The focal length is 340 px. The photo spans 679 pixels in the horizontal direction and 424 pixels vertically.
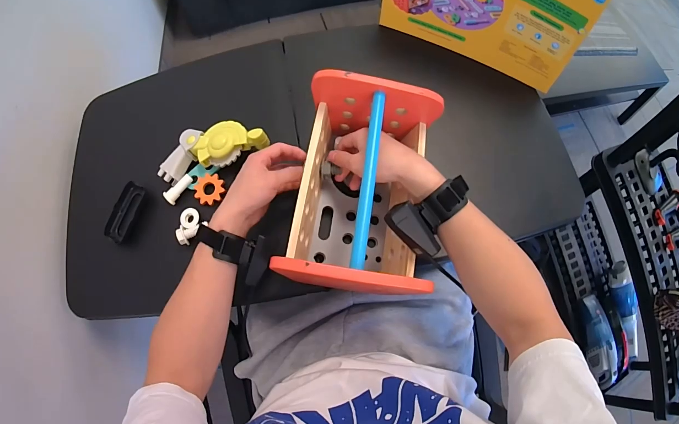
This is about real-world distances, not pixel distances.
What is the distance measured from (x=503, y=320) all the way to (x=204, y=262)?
0.354 metres

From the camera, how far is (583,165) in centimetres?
126.6

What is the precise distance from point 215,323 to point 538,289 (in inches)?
14.75

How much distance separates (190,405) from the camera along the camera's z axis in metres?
0.288

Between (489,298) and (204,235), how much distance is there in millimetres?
344

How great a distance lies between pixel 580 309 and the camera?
3.340ft

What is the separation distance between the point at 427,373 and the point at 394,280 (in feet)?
0.612

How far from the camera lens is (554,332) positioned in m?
0.296

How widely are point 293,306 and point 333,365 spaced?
14.3 cm

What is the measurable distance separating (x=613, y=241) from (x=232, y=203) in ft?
4.690

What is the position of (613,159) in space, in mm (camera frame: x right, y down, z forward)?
(788, -137, 725)

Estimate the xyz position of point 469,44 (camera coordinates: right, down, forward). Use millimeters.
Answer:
(266, -336, 589)

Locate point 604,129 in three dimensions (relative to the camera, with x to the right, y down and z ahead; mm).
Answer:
(1433, -417, 1367)

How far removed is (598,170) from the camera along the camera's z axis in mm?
754

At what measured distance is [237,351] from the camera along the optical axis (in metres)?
0.610

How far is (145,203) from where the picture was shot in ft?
1.633

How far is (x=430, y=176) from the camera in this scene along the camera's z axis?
36.8cm

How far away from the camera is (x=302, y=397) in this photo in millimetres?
372
